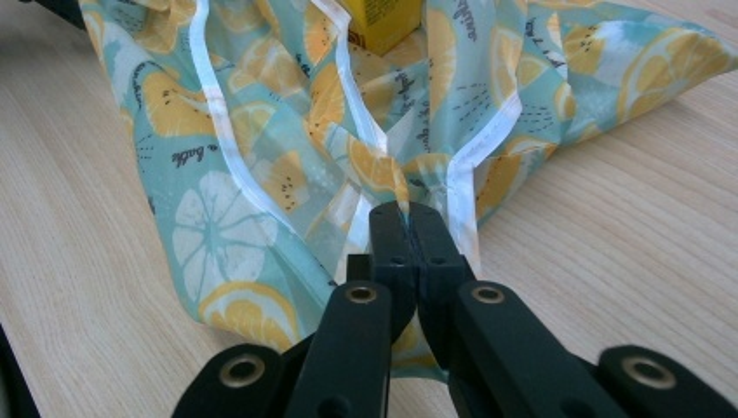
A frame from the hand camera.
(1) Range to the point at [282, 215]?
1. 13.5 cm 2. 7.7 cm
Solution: 1
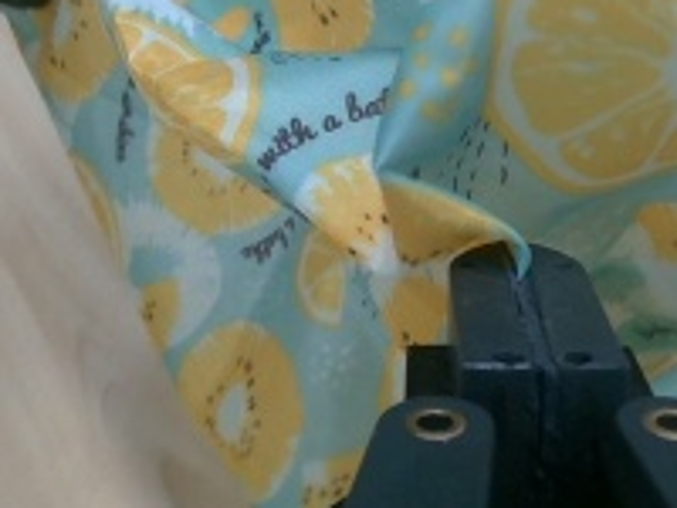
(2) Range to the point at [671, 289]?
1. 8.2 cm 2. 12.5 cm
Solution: 2
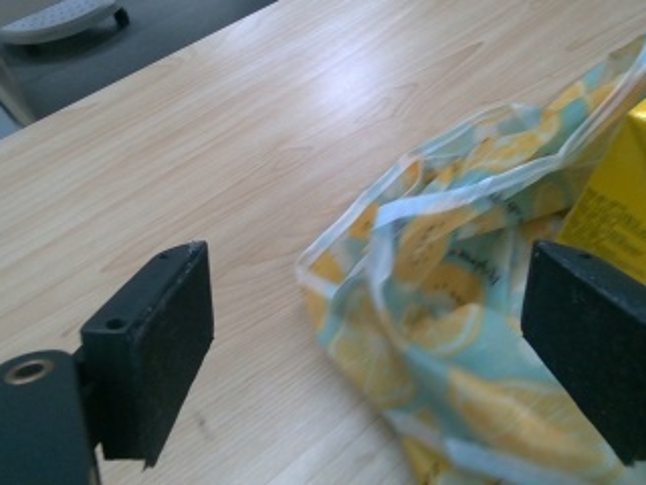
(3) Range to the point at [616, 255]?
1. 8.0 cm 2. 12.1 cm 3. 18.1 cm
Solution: 3
